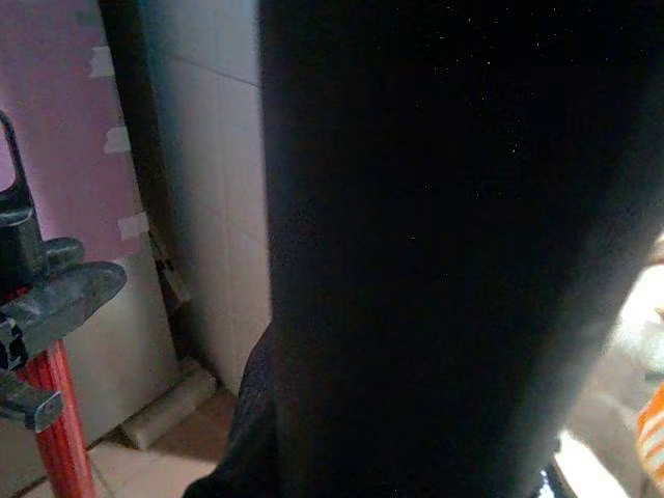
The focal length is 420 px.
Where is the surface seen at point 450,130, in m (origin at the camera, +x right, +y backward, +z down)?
(0.014, -0.050, -0.013)

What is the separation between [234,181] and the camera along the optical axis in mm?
614

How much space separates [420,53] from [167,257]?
0.884 m

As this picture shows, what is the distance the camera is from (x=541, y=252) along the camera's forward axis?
0.051 metres

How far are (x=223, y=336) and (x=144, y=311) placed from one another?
0.695 feet

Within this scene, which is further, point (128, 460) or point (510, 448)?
point (128, 460)

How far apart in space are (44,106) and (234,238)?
30.5 centimetres

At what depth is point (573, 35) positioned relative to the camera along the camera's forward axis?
4.6cm

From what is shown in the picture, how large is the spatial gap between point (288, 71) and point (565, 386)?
0.059 metres

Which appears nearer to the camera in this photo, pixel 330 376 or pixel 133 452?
pixel 330 376

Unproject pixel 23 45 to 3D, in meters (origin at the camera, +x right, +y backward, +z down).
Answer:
(-0.333, -0.453, -0.212)

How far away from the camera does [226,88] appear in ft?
1.775

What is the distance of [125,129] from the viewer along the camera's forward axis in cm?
57.3

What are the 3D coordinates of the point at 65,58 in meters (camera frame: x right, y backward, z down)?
(-0.310, -0.487, -0.213)

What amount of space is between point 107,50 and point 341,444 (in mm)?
600

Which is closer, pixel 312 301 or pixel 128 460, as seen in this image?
pixel 312 301

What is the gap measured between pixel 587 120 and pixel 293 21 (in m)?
0.037

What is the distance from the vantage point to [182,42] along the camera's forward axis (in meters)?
0.574

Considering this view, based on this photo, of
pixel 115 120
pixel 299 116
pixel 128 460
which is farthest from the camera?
pixel 128 460

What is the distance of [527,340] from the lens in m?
0.054

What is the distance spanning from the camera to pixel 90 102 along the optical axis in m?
0.525

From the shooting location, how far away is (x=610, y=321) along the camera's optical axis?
0.061 metres

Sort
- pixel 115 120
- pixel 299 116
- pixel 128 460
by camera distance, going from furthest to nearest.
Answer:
1. pixel 128 460
2. pixel 115 120
3. pixel 299 116
